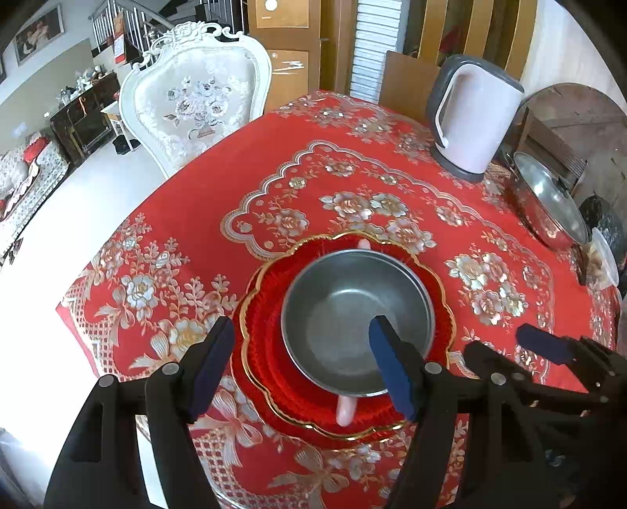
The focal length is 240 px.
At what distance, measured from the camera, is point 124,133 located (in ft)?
5.55

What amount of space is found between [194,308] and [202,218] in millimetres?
136

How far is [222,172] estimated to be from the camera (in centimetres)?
38.1

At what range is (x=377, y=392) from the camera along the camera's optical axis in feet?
0.39

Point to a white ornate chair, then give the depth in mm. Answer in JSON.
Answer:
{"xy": [196, 106], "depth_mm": 595}

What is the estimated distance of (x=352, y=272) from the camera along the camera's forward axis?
182mm

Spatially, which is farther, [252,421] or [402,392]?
[252,421]

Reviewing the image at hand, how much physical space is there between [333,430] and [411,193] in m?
0.36

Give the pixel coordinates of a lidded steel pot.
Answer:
[549,204]

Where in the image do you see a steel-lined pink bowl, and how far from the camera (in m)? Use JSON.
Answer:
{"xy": [353, 317], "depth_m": 0.183}

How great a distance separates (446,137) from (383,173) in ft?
0.56

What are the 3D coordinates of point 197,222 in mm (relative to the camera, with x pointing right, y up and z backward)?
(-151, 50, -324)

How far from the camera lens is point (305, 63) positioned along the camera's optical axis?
0.81m

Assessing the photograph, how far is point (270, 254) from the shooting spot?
0.30 metres

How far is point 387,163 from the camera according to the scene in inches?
15.81

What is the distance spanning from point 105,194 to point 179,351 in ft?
6.79

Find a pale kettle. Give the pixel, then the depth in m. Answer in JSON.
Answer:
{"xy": [470, 118], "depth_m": 0.299}

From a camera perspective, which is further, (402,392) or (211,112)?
(211,112)

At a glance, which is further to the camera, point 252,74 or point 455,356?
point 252,74

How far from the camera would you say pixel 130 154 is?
175.9cm

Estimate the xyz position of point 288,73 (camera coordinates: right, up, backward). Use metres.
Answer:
(-0.063, 0.857, -0.890)
